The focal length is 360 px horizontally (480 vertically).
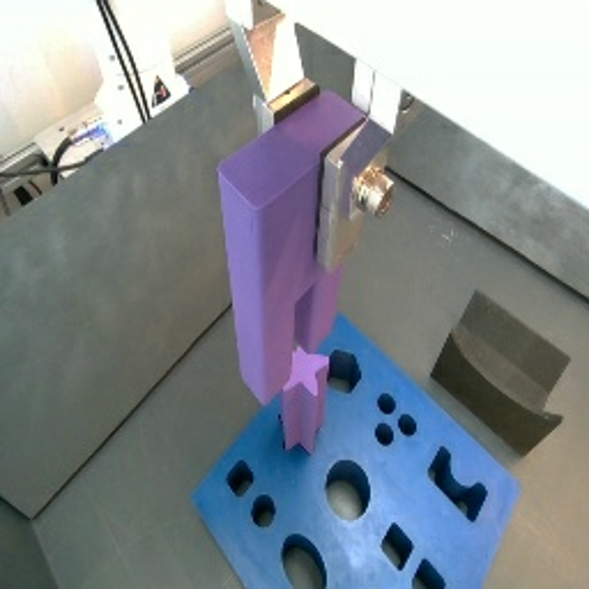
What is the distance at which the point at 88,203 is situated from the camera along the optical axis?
0.403 m

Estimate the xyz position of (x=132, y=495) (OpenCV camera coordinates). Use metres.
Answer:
(-0.172, 0.165, 0.395)

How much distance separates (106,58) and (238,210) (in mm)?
526

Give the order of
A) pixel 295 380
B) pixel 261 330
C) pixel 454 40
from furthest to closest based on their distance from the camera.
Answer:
pixel 295 380 > pixel 261 330 > pixel 454 40

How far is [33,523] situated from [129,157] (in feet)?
1.058

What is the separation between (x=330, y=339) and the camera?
0.426 meters

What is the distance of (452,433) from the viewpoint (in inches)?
14.60

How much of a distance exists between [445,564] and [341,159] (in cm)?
31.2

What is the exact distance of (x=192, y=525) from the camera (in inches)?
14.96

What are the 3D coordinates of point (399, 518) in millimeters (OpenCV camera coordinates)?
(104, 155, 334)

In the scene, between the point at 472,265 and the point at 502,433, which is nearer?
the point at 502,433

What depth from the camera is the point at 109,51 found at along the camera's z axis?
51.2cm

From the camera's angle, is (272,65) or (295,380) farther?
(295,380)

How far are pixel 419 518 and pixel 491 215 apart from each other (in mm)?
389

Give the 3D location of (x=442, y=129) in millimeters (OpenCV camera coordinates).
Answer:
(258, -209, 595)

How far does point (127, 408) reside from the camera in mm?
433

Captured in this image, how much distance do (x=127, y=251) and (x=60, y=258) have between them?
0.227ft

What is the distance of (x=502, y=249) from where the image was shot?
557 millimetres

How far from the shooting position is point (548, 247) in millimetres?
522

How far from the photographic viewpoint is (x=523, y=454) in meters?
0.405

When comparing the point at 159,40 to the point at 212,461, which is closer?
the point at 212,461

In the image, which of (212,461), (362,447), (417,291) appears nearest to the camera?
(362,447)

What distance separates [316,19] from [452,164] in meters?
0.583
